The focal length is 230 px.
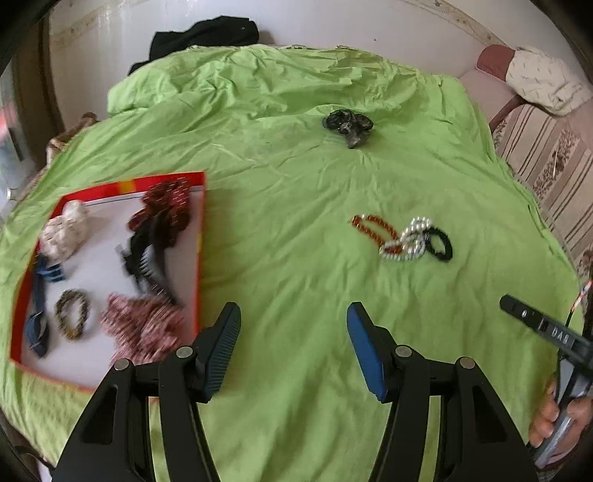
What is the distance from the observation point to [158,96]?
0.408m

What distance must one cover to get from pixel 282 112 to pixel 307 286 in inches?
16.32

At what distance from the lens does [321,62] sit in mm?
400

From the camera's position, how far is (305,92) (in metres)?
0.421

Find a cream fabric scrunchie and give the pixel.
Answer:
[65, 232]

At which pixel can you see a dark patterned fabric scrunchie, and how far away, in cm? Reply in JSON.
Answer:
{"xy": [348, 126], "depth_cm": 37.7}

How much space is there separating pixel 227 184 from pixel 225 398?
0.858ft

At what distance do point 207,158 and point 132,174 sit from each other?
0.135 metres

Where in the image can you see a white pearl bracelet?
(411, 241)

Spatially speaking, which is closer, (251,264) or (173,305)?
(173,305)

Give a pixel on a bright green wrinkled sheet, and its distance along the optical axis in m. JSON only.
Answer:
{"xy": [289, 230], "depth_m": 0.255}

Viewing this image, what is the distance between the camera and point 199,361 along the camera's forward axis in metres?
0.067

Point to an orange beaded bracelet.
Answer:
(373, 229)

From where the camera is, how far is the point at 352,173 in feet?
1.116

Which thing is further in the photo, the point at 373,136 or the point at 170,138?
the point at 373,136

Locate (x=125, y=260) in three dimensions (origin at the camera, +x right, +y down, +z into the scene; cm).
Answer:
(-14.9, 1.1, 16.0)

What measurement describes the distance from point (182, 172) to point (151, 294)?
22.5 cm

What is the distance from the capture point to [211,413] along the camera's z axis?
0.131 metres

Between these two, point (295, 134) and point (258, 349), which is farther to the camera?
point (295, 134)

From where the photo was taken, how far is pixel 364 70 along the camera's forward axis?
411 mm

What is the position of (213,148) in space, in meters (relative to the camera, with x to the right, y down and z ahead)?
(-0.144, -0.177, 0.359)

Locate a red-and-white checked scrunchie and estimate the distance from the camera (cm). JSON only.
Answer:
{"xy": [145, 328], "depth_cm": 13.9}

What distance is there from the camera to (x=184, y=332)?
0.168m
